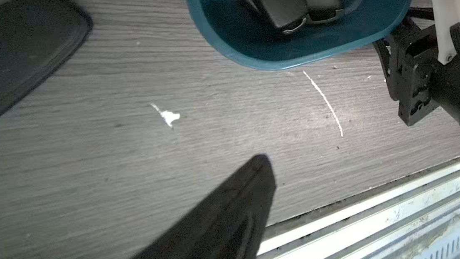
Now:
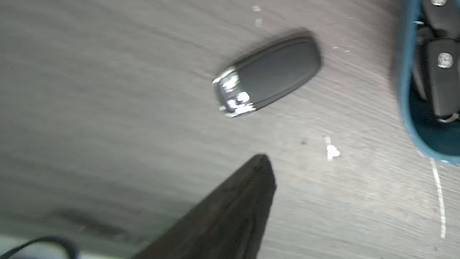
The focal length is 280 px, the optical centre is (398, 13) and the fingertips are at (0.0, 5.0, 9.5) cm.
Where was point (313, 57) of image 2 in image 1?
[71, 16]
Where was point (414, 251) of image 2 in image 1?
[316, 161]
